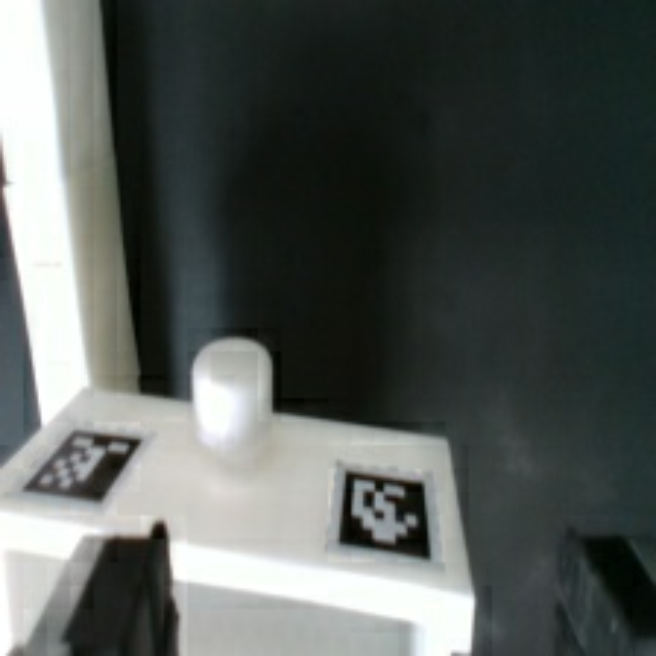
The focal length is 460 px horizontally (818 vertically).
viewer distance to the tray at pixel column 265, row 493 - 11 centimeters
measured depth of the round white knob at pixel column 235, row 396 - 10 centimeters
